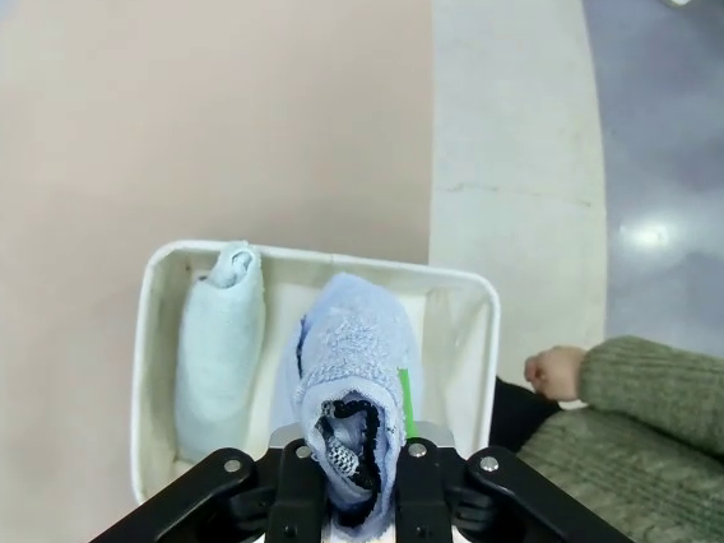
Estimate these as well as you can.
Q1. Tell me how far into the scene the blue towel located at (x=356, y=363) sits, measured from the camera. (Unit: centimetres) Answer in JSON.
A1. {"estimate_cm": 11.4}

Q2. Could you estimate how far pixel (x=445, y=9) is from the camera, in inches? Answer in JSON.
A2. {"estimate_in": 60.1}

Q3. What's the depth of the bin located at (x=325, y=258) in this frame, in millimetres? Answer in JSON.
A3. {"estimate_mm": 339}

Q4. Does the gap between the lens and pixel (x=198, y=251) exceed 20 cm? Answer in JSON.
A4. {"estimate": true}

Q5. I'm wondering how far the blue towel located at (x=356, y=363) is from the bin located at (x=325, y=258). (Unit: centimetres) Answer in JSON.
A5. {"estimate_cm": 22.9}

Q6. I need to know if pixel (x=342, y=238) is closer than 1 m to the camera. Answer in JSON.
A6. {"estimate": true}

